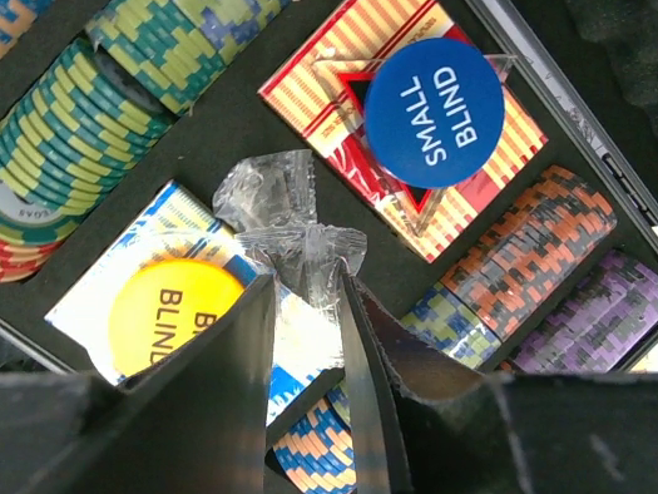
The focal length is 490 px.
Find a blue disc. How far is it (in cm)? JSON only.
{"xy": [434, 107], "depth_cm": 16.1}
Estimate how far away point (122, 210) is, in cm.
17.1
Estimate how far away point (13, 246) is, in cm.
16.3
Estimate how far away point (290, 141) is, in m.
0.18
